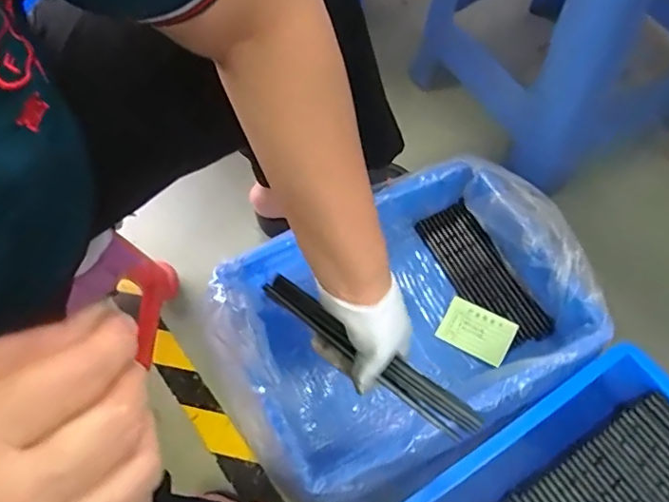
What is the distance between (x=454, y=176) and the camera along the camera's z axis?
2.572 feet

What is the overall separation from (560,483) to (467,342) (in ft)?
0.686

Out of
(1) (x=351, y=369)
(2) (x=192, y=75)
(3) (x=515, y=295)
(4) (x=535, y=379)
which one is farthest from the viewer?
(3) (x=515, y=295)

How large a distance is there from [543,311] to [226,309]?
1.394 feet

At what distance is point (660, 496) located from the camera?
0.568m

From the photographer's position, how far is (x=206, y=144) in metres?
0.571

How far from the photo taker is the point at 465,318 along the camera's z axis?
0.759 meters

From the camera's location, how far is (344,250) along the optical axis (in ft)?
1.306

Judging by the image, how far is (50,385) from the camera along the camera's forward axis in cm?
18.5

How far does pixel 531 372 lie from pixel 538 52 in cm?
70.7

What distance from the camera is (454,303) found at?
2.524 feet

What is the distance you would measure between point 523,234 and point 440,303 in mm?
154

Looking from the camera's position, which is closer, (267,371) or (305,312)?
(305,312)

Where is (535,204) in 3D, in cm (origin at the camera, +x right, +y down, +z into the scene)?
(26.5, -6.1, 71.7)

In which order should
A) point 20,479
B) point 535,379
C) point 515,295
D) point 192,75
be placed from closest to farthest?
point 20,479 < point 192,75 < point 535,379 < point 515,295

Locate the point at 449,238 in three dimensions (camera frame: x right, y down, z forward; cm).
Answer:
(17.3, -1.9, 82.1)

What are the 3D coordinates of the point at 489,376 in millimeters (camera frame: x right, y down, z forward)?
(182, 146, 634)

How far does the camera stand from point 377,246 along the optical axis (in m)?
0.397

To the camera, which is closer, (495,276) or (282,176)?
(282,176)

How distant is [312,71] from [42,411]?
0.250 meters

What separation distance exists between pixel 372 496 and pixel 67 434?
1.642 feet

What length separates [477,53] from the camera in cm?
82.9
